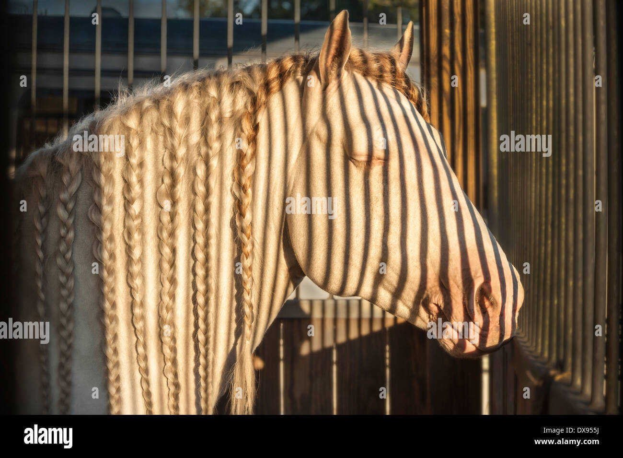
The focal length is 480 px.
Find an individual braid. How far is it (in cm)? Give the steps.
Pixel: (211, 172)
Edge pixels: (211, 412), (213, 75)
Size in pixels = sqrt((213 - 211)^2 + (412 - 75)^2) = 337 px
Physical size: about 73.7 cm
Distance = focal length * physical size / size in pixels = 480 * 73.7 / 337 = 105.0 cm
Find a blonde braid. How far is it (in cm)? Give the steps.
Pixel: (243, 209)
Edge pixels: (238, 414), (263, 64)
Size in pixels = sqrt((263 - 238)^2 + (414 - 64)^2) = 351 px
Physical size: about 79.1 cm
Distance = focal length * physical size / size in pixels = 480 * 79.1 / 351 = 108.2 cm
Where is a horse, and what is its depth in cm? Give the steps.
Pixel: (242, 227)
Edge pixels: (17, 295), (451, 171)
Size in pixels = sqrt((451 - 17)^2 + (295 - 171)^2) = 451 px
Physical size: about 99.5 cm
Distance = focal length * physical size / size in pixels = 480 * 99.5 / 451 = 105.9 cm
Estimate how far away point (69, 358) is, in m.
1.01
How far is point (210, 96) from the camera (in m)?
1.07
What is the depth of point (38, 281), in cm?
100.1
